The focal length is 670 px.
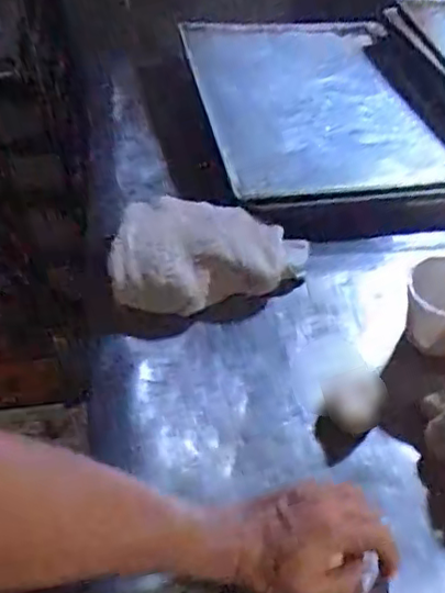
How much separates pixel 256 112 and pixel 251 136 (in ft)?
0.143

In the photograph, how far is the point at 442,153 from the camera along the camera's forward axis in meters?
0.876

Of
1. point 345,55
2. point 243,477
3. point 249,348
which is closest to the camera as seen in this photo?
point 243,477

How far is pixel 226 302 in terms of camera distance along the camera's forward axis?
29.50 inches

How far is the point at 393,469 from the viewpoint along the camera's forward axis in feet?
1.959

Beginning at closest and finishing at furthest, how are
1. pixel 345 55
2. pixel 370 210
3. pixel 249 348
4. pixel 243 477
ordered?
1. pixel 243 477
2. pixel 249 348
3. pixel 370 210
4. pixel 345 55

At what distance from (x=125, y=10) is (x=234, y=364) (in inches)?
14.06

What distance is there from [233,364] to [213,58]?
1.789 feet

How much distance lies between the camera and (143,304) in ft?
2.447

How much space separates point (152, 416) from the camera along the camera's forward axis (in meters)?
0.645

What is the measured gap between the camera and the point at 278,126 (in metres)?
0.987

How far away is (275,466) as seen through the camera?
2.024ft

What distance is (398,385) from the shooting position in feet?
2.279

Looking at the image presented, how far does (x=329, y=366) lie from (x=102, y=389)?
0.754 feet

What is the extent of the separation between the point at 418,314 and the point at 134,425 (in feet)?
0.955

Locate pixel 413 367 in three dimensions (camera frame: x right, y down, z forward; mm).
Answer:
(204, 76, 689)

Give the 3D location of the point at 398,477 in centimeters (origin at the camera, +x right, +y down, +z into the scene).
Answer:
(16.4, 17.0, 59.3)

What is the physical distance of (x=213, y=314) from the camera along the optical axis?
741mm

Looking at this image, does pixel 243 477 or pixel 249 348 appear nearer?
pixel 243 477

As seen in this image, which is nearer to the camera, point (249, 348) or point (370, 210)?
point (249, 348)

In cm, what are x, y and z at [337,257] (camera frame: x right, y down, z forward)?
(14.3, -4.5, 82.3)

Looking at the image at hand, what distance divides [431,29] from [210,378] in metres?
0.640
